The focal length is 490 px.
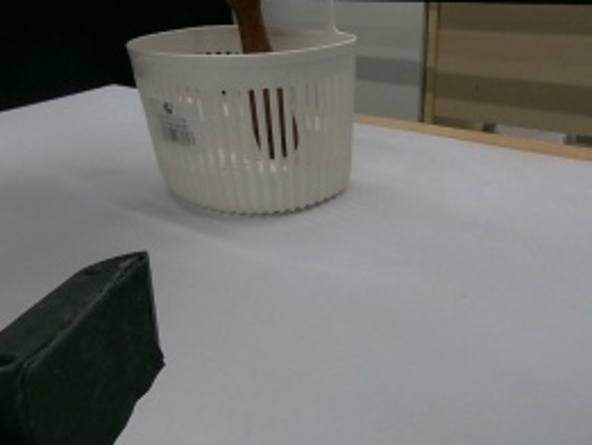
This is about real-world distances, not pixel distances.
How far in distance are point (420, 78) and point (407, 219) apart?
1.29 metres

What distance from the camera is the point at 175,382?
0.20m

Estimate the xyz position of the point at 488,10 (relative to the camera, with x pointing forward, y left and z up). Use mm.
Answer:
(1308, -522, 572)

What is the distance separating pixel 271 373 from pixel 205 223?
0.480ft

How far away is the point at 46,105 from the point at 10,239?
38.0 centimetres

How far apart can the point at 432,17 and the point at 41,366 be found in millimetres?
1534

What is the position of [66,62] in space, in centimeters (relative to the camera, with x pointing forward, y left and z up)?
(89.8, 39.5, 27.7)

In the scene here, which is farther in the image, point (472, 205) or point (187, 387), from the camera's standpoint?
point (472, 205)

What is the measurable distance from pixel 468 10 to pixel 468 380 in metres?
1.39

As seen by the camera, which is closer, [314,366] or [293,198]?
[314,366]

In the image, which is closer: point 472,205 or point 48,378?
point 48,378

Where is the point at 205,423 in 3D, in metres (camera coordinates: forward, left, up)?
(0.179, 0.033, -0.073)

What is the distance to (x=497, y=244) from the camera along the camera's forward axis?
0.28m

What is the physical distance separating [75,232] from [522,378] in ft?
0.89

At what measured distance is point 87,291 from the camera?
2.90 inches

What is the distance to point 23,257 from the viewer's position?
0.30 meters

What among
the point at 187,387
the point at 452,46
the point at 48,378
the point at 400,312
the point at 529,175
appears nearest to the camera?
the point at 48,378

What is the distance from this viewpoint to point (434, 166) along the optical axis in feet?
1.27

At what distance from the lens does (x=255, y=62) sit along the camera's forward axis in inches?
10.88

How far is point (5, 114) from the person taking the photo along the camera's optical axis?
612 millimetres

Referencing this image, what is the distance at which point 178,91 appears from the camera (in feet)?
0.97

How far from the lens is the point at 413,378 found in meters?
0.19

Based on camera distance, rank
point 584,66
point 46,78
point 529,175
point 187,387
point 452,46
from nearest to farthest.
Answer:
point 187,387, point 529,175, point 46,78, point 584,66, point 452,46
